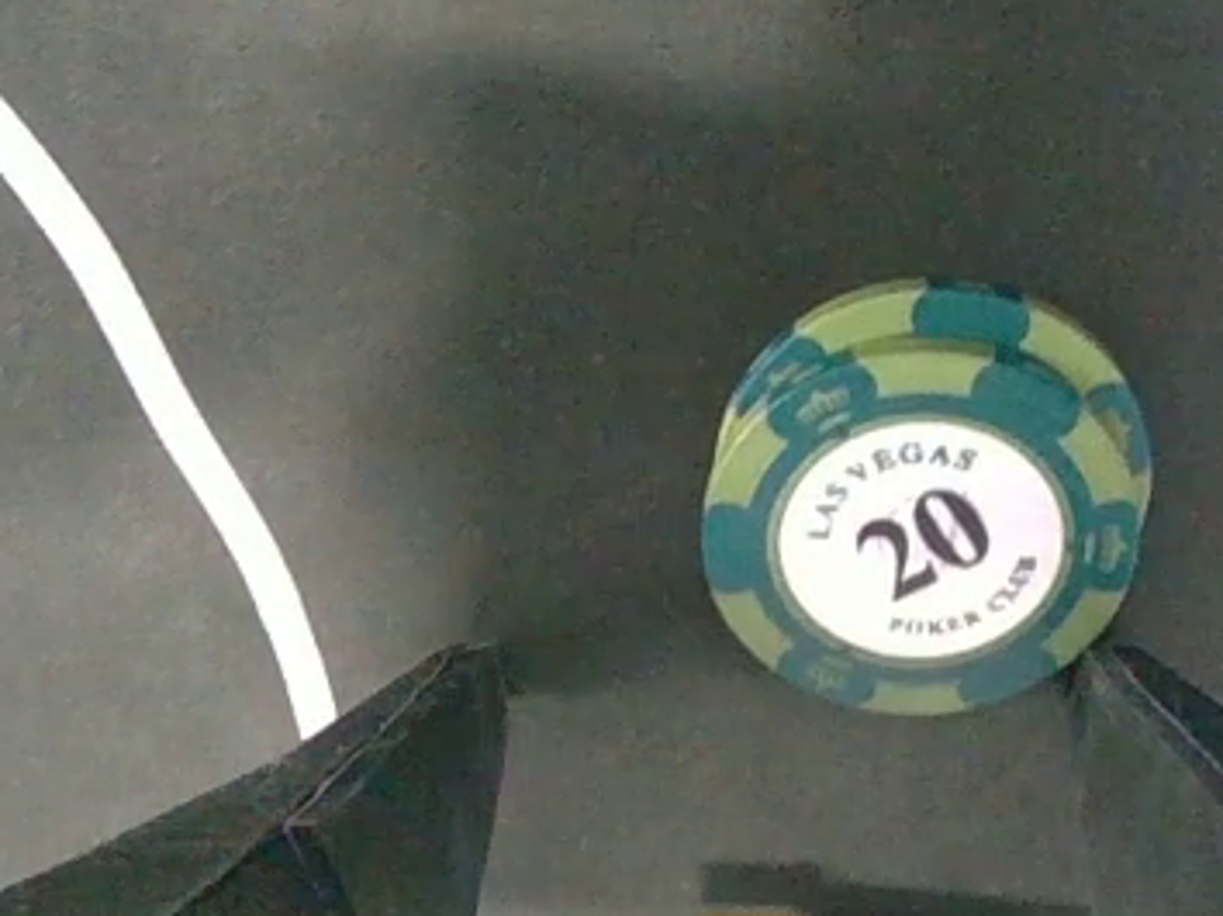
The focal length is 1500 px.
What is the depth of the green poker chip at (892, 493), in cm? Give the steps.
True size ≈ 3.8 cm
Endpoints: (716, 460), (1137, 539)
Size in pixels = √((1137 − 716)² + (539 − 460)²) = 428 px
Depth = focal length × true size ÷ size in pixels = 1500 × 3.8 ÷ 428 = 13.3 cm
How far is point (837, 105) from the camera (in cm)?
12.2
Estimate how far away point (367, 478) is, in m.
0.143
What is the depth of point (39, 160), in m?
0.127
